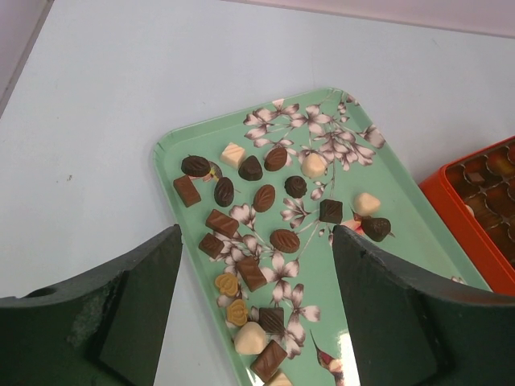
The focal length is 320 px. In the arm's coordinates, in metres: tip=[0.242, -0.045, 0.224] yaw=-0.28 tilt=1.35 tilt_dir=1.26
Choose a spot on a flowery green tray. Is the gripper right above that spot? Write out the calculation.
Flowery green tray: at (324, 121)
Where the gripper would land: (235, 298)
Error right in the picture ≈ 0.125 m
Error up in the picture ≈ 0.254 m
Picture right, in the arm's axes = (cos(yaw), sin(yaw)) = (cos(-0.28), sin(-0.28)) = (0.961, -0.276)
Picture up, in the arm's axes = (-sin(yaw), cos(yaw)) = (0.276, 0.961)
Move = error right × picture right + error up × picture up = 0.125 × (0.961, -0.276) + 0.254 × (0.276, 0.961) = (0.190, 0.210) m
Goal = tip + move = (0.242, -0.045) + (0.190, 0.210) = (0.432, 0.165) m
Distance to move = √(0.190² + 0.210²) = 0.283 m
Lined up (within 0.02 m)? 0.283 ≥ 0.02, so no
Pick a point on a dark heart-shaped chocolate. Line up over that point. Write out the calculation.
Dark heart-shaped chocolate: at (251, 172)
Where the gripper would land: (235, 298)
Error right in the picture ≈ 0.015 m
Error up in the picture ≈ 0.151 m
Picture right, in the arm's axes = (cos(yaw), sin(yaw)) = (cos(-0.28), sin(-0.28)) = (0.961, -0.276)
Picture up, in the arm's axes = (-sin(yaw), cos(yaw)) = (0.276, 0.961)
Move = error right × picture right + error up × picture up = 0.015 × (0.961, -0.276) + 0.151 × (0.276, 0.961) = (0.056, 0.141) m
Goal = tip + move = (0.242, -0.045) + (0.056, 0.141) = (0.298, 0.096) m
Distance to move = √(0.056² + 0.141²) = 0.152 m
Already lined up (within 0.02 m)? 0.152 ≥ 0.02, so no
